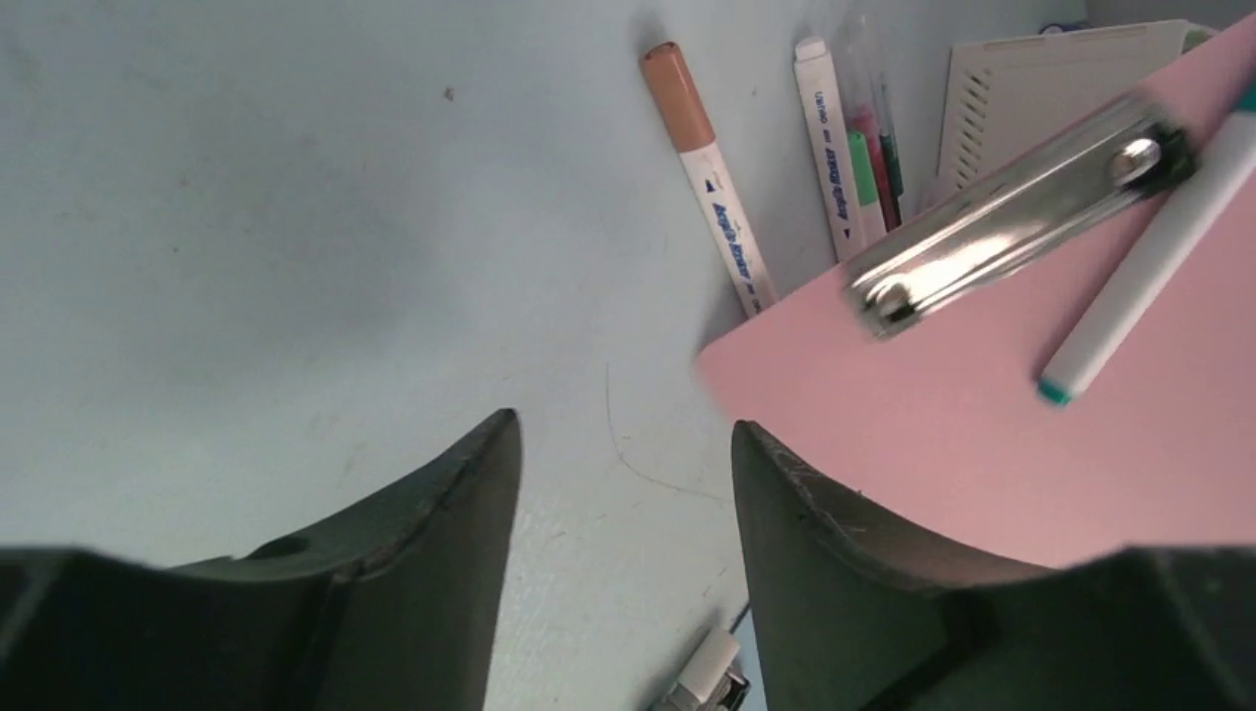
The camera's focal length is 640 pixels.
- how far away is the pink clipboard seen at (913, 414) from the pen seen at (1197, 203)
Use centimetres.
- About 9.3 cm.
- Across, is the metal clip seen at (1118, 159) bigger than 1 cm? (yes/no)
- Yes.
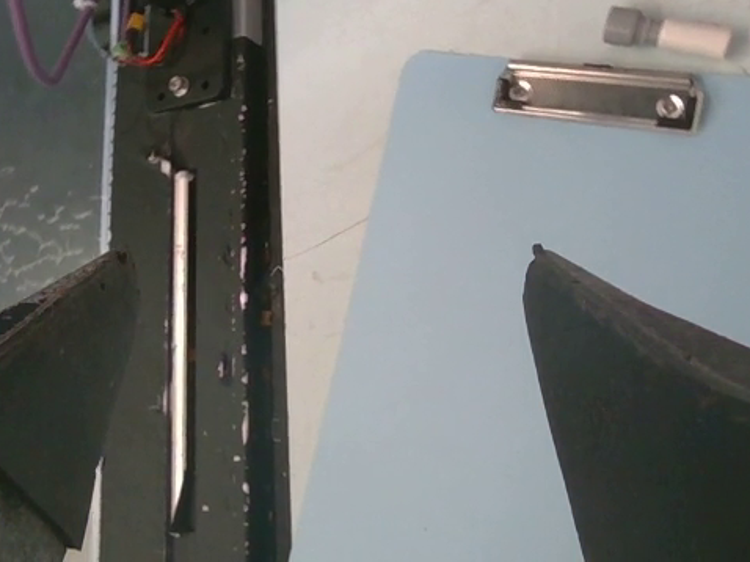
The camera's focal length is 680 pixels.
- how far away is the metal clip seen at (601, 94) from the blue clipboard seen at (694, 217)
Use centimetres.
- About 7.3 cm.
